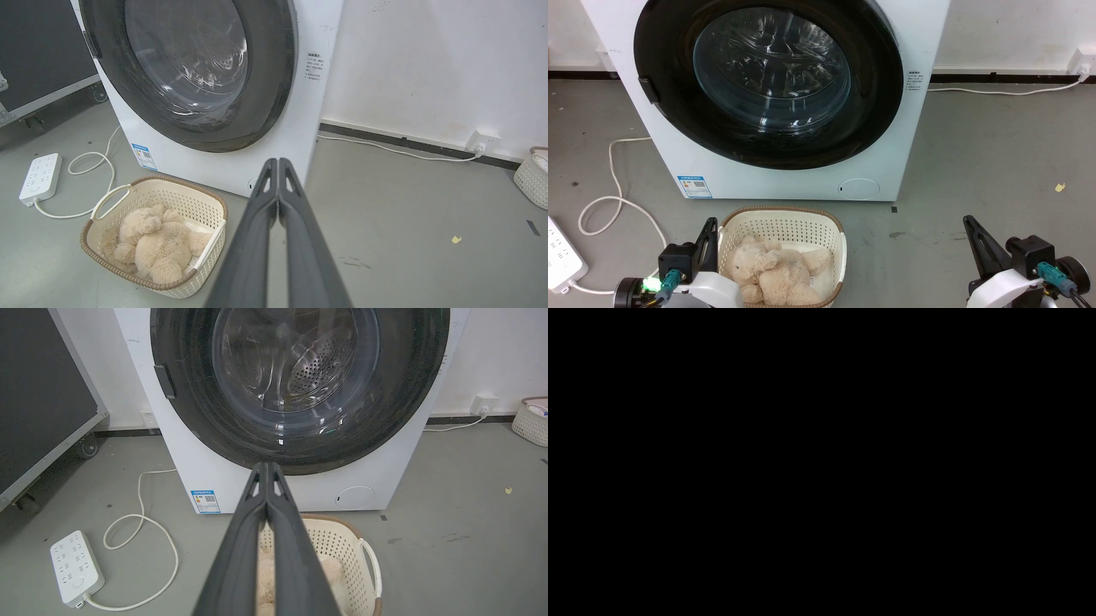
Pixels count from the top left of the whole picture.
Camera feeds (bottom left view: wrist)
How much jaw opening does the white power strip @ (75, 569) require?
10.9 cm
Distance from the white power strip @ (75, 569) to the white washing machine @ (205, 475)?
45.4 cm
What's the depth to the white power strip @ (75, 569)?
55.2 cm
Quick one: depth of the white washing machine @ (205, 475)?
56.2 cm
